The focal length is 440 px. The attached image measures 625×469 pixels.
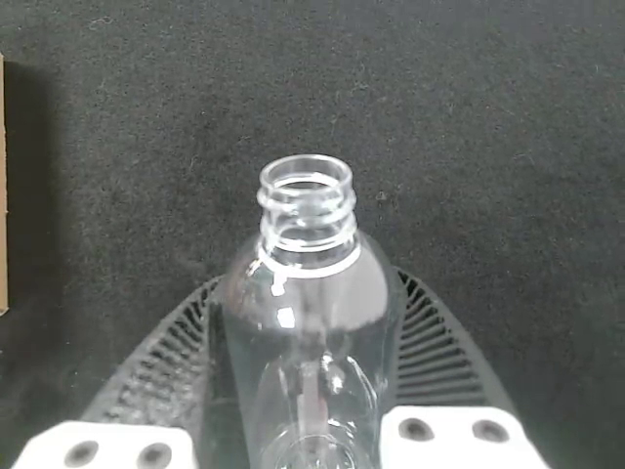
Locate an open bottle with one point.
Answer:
(305, 230)

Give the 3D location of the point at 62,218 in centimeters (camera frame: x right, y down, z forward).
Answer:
(-12.0, -0.6, 21.9)

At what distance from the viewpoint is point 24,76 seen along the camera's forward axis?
0.831ft

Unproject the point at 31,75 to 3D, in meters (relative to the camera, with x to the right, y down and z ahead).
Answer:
(-0.157, -0.088, 0.253)

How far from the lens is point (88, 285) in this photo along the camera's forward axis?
206 millimetres

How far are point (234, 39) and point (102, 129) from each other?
89 mm

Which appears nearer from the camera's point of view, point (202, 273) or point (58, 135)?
point (202, 273)

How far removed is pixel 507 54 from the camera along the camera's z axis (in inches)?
9.37

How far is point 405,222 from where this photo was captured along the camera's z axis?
0.682ft

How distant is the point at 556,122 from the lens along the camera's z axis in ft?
0.727

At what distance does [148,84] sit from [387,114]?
131 millimetres

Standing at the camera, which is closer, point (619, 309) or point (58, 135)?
point (619, 309)

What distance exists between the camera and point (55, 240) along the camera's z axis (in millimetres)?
214

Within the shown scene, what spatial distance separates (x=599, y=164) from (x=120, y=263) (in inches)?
9.12

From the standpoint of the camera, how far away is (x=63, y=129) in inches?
9.37

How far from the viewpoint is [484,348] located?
0.186 metres

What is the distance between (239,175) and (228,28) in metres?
0.096

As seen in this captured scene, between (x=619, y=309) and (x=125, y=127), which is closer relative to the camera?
(x=619, y=309)
